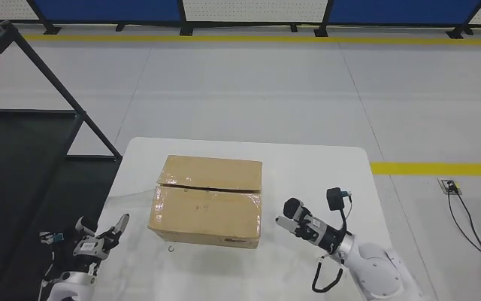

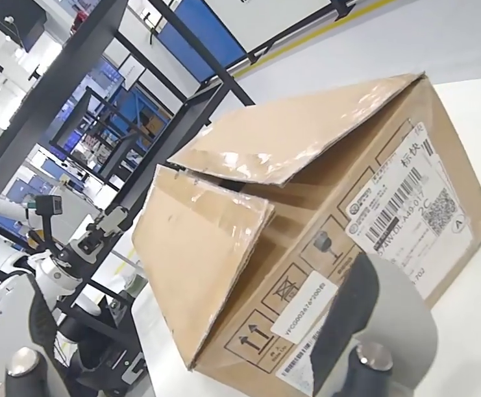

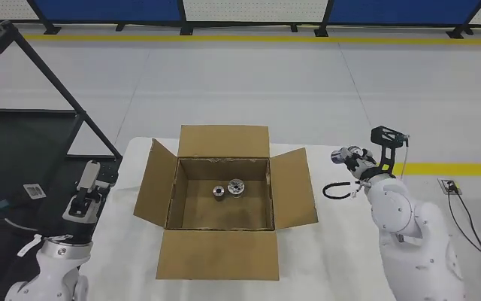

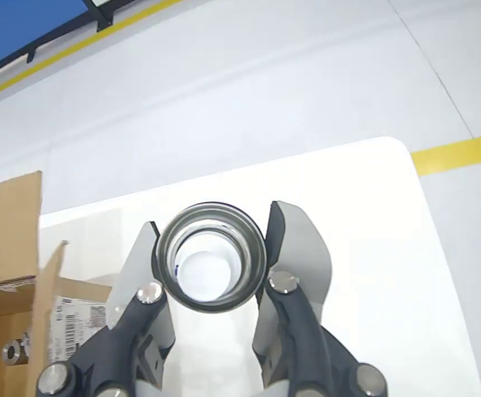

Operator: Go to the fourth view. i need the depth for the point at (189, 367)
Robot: 336 mm.
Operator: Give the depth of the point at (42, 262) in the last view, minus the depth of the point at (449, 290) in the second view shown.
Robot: 179 mm.
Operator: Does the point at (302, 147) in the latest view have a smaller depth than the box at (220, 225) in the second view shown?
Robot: No.
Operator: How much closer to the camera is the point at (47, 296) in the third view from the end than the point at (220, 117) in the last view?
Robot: 871 mm.
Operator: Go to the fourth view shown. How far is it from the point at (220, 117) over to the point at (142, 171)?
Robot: 469 mm.
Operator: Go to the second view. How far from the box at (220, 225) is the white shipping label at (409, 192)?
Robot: 135 mm.
